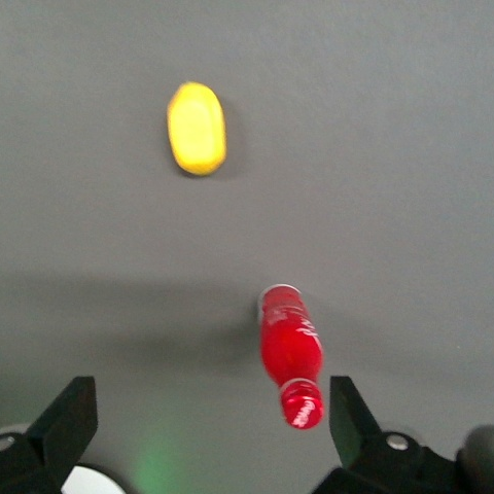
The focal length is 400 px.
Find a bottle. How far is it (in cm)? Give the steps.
Location: (291, 349)
Endpoints: (265, 365), (321, 347)
Size in pixels = √((321 - 265)² + (365 - 347)²) = 59 px
Physical size ≈ 4.5 cm
Distance from the camera = focal length · physical size / size in pixels = 400 · 4.5 / 59 = 30.5 cm
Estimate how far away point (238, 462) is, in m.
0.484
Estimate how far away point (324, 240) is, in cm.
41.6
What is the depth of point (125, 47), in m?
0.371
